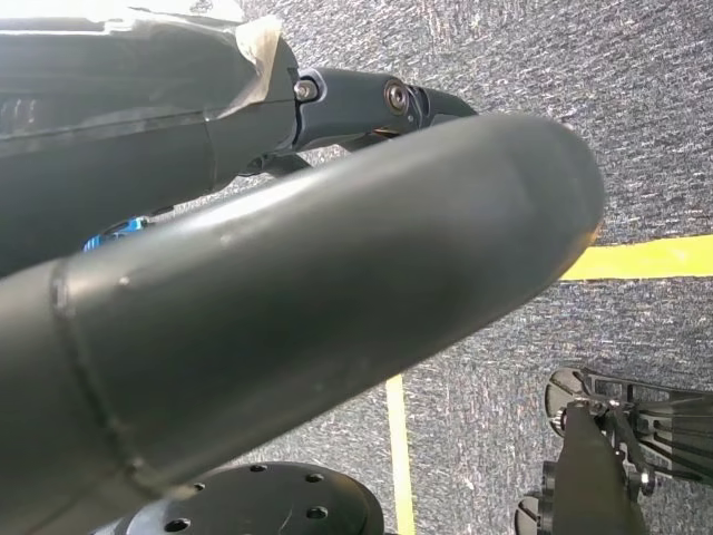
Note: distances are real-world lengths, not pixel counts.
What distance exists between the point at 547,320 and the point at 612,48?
0.323m

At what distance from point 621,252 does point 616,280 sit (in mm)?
32

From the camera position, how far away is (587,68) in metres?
0.541

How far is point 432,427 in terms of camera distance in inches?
28.91

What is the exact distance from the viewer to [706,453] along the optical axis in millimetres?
465

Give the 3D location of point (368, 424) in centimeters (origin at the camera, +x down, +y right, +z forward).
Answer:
(27.2, 2.1, 83.5)

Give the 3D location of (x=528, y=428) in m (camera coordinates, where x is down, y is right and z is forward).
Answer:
(0.211, 0.227, 0.623)

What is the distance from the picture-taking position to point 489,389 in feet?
2.166

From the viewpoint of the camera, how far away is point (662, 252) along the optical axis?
498 millimetres

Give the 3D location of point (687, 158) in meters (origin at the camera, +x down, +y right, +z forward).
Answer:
(-0.112, 0.341, 0.477)

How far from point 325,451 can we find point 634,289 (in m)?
0.636

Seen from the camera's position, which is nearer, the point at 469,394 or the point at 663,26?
the point at 663,26

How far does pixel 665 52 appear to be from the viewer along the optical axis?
19.07 inches

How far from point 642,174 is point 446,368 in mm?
368

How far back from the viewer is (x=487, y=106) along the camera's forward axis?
2.079 feet

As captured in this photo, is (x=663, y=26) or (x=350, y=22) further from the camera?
(x=350, y=22)

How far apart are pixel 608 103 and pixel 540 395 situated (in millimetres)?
361

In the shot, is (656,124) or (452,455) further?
(452,455)

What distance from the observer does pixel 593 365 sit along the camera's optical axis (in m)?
0.559

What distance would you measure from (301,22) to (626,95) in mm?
614

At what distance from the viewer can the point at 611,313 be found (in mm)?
540
